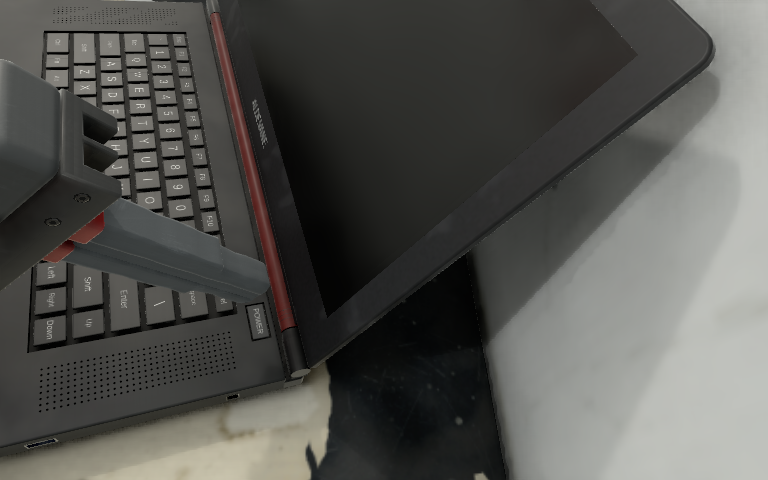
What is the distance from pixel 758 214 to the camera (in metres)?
0.16

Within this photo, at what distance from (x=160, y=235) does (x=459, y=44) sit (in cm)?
16.3

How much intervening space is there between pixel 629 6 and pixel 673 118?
50 mm

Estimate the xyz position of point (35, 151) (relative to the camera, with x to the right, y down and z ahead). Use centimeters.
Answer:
(-10.0, -2.5, 14.1)

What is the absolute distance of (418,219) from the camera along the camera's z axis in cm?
24.1

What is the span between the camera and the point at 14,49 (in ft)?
1.28

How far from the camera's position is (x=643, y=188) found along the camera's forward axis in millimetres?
215

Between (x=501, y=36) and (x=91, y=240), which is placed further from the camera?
(x=501, y=36)

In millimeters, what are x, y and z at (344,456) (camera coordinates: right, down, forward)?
(-23, 128, 291)

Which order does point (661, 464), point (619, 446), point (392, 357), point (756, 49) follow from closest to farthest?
point (756, 49), point (661, 464), point (619, 446), point (392, 357)

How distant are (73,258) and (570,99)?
0.20 m

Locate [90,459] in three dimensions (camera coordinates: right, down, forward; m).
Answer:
(-0.156, 0.117, 0.263)

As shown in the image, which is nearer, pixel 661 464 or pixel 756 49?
pixel 756 49

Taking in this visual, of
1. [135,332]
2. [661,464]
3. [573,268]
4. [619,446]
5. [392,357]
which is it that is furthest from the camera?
[392,357]

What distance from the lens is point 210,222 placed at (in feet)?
1.11

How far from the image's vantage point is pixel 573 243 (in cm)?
26.2

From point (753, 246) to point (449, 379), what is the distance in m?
0.21

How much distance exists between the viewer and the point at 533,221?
1.002 ft

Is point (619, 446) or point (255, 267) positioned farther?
point (255, 267)

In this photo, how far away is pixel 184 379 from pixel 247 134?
0.19 meters

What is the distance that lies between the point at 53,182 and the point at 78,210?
0.58 inches

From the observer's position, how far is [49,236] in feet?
0.55

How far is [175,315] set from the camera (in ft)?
0.98
